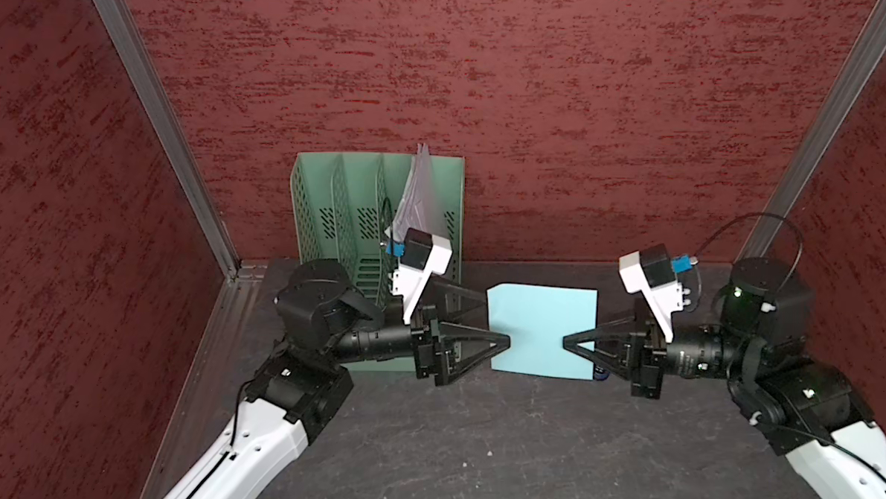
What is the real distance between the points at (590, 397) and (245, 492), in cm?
69.7
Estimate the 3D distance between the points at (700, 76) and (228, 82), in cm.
81.9
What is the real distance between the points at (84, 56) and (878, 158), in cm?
124.3
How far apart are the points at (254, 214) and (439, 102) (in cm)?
48.7
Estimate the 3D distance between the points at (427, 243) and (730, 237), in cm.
94.6
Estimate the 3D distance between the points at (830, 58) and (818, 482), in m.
0.79
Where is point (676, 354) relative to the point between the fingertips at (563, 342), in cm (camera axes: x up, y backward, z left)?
-0.8, 5.2, -10.4
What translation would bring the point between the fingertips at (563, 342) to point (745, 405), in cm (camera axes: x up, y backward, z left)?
-5.3, 9.4, -15.2
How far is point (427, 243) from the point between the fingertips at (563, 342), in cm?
18.9
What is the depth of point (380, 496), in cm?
89.5
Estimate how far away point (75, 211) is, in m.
0.77
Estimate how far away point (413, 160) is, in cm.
98.7
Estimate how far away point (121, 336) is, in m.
0.87
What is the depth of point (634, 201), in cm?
114.2
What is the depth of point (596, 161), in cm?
106.3
